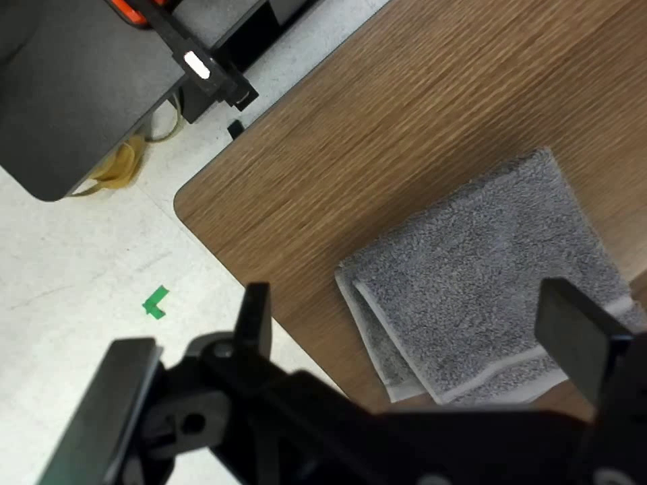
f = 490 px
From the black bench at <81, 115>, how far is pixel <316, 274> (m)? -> 0.204 m
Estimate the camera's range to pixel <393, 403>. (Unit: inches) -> 16.6 in
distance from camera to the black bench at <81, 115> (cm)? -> 34.8 cm
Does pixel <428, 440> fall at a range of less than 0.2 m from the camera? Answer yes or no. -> yes
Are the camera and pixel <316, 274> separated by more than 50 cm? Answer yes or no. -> no
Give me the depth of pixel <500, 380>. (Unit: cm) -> 40.6 cm
